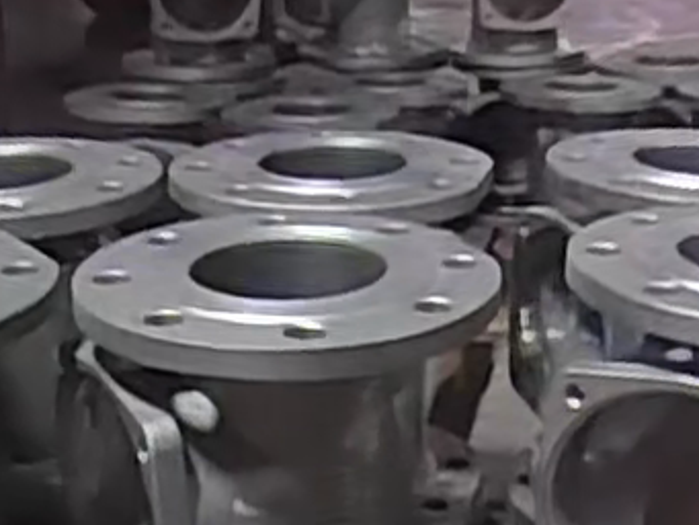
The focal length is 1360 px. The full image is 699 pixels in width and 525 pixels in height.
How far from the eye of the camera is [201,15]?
202.6 centimetres

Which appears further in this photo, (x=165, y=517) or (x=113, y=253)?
(x=113, y=253)

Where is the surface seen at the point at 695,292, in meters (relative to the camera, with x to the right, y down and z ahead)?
(0.173, 0.015, 0.678)

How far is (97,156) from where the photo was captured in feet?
3.057

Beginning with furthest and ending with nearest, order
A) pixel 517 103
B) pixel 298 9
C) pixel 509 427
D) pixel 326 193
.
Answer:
1. pixel 298 9
2. pixel 517 103
3. pixel 509 427
4. pixel 326 193

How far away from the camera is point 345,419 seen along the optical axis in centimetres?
68.4

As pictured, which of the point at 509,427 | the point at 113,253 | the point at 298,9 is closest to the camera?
the point at 113,253

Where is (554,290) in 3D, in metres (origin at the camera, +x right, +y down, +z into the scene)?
(0.154, 0.021, 1.019)

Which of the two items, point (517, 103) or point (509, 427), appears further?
point (517, 103)

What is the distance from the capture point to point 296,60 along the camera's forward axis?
6.804 feet

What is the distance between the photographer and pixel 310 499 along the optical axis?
2.222 feet

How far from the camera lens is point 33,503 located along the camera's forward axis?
0.873 metres

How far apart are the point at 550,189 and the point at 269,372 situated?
16.04 inches

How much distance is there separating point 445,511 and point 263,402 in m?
0.310

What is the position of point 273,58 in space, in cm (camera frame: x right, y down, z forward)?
(-11.4, -30.7, 207.4)

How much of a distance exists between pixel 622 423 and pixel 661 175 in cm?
20.0

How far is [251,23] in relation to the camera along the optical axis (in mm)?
2080

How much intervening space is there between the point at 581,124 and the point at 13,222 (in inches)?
45.10

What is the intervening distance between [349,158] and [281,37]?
1256 millimetres

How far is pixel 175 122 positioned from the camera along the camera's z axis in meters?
1.738

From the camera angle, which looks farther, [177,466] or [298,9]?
[298,9]

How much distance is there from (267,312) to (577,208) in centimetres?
35.2

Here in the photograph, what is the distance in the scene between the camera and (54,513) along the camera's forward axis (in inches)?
34.74
